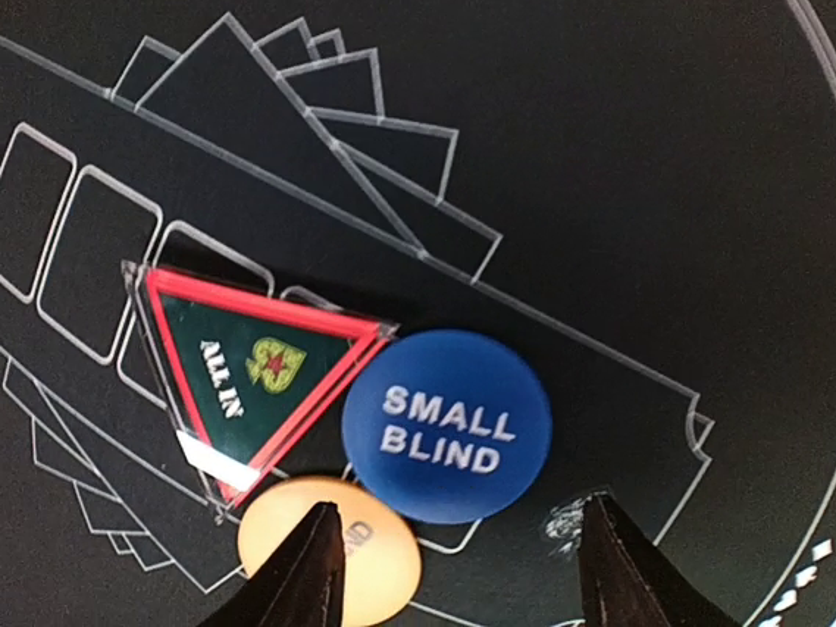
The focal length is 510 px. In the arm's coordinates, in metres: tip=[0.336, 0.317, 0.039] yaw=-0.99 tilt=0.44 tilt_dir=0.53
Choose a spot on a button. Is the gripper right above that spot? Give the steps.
Button: pixel (445, 414)
Spot straight below the gripper: (461, 488)
Offset right in the image ≈ -0.003 m
Offset up in the image ≈ 0.020 m
Image right, in the arm's axes = (cos(yaw), sin(yaw)) = (cos(-0.99), sin(-0.99)) = (0.549, -0.836)
Image up, in the arm's axes = (-sin(yaw), cos(yaw)) = (0.836, 0.549)
Move = offset right × image right + offset up × image up = -0.003 × (0.549, -0.836) + 0.020 × (0.836, 0.549) = (0.015, 0.013) m
Target = tip + move = (0.336, 0.317) + (0.015, 0.013) = (0.351, 0.330) m
Distance to move = √(0.015² + 0.013²) = 0.01985 m
Lined up (within 0.02 m)? 0.01985 < 0.02, so yes
